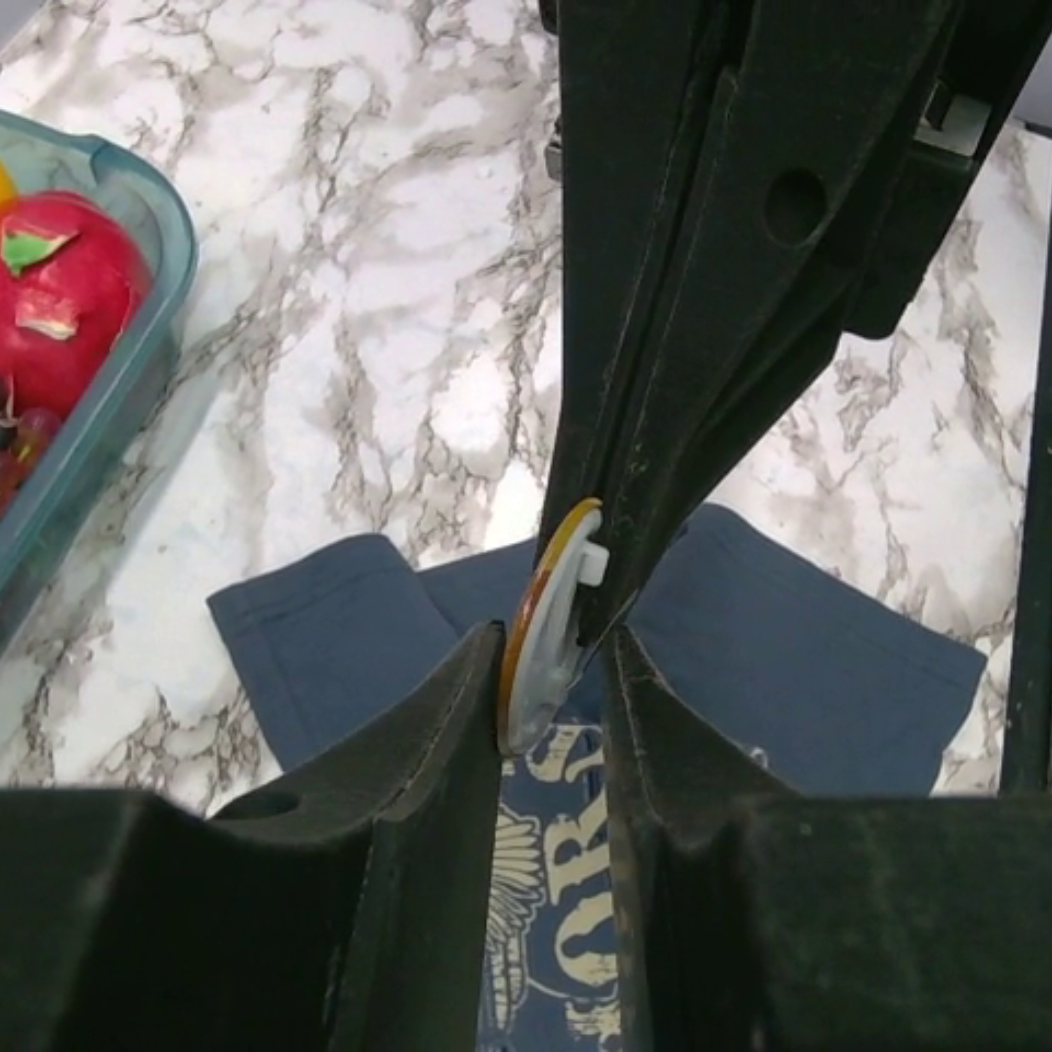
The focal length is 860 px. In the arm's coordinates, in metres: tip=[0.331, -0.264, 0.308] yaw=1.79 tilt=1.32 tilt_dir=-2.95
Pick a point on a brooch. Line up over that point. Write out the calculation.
Brooch: at (540, 647)
Where the gripper would land: (552, 644)
Error right in the image ≈ -0.002 m
Error up in the image ≈ -0.007 m
Image right, in the arm's axes = (cos(yaw), sin(yaw)) = (cos(1.79), sin(1.79)) = (-0.217, 0.976)
Image up, in the arm's axes = (-sin(yaw), cos(yaw)) = (-0.976, -0.217)
Move = error right × image right + error up × image up = -0.002 × (-0.217, 0.976) + (-0.007) × (-0.976, -0.217) = (0.007, 0.000) m
New position = tip + move = (0.331, -0.264) + (0.007, 0.000) = (0.338, -0.264) m
Distance to move = √(0.007² + 0.000²) = 0.007 m
Lined up already (within 0.02 m)? 0.007 < 0.02, so yes
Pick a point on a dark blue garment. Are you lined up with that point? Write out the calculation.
Dark blue garment: at (803, 658)
Where the gripper would land: (552, 644)
Error right in the image ≈ 0.151 m
Error up in the image ≈ 0.090 m
Image right, in the arm's axes = (cos(yaw), sin(yaw)) = (cos(1.79), sin(1.79)) = (-0.217, 0.976)
Image up, in the arm's axes = (-sin(yaw), cos(yaw)) = (-0.976, -0.217)
Move = error right × image right + error up × image up = 0.151 × (-0.217, 0.976) + 0.090 × (-0.976, -0.217) = (-0.121, 0.128) m
New position = tip + move = (0.331, -0.264) + (-0.121, 0.128) = (0.210, -0.136) m
Distance to move = √((-0.121)² + 0.128²) = 0.176 m
Lined up (within 0.02 m)? 0.176 ≥ 0.02, so no
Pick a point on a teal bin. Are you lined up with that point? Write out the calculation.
Teal bin: at (143, 327)
Where the gripper would land: (552, 644)
Error right in the image ≈ -0.178 m
Error up in the image ≈ 0.208 m
Image right, in the arm's axes = (cos(yaw), sin(yaw)) = (cos(1.79), sin(1.79)) = (-0.217, 0.976)
Image up, in the arm's axes = (-sin(yaw), cos(yaw)) = (-0.976, -0.217)
Move = error right × image right + error up × image up = -0.178 × (-0.217, 0.976) + 0.208 × (-0.976, -0.217) = (-0.164, -0.219) m
New position = tip + move = (0.331, -0.264) + (-0.164, -0.219) = (0.167, -0.483) m
Distance to move = √((-0.164)² + (-0.219)²) = 0.274 m
Lined up (within 0.02 m)? 0.274 ≥ 0.02, so no
